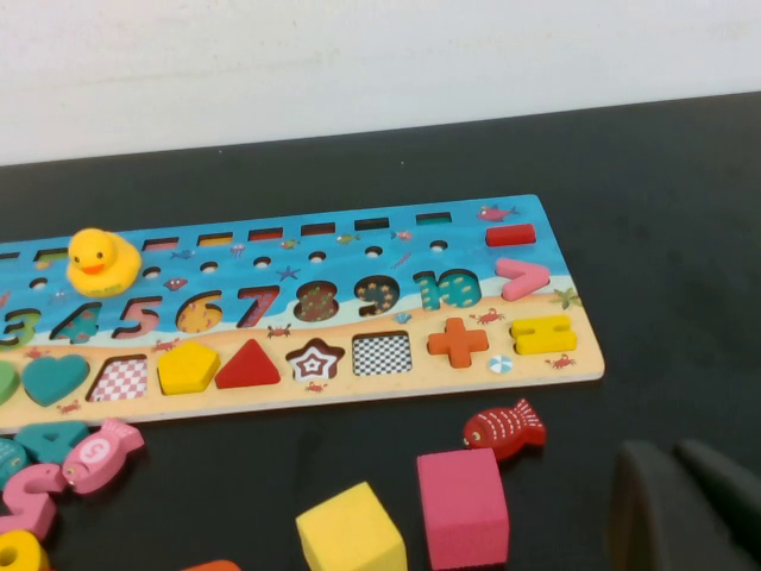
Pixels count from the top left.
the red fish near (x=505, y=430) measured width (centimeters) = 2.9
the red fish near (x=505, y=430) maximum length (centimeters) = 4.5
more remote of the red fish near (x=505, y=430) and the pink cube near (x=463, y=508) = red fish
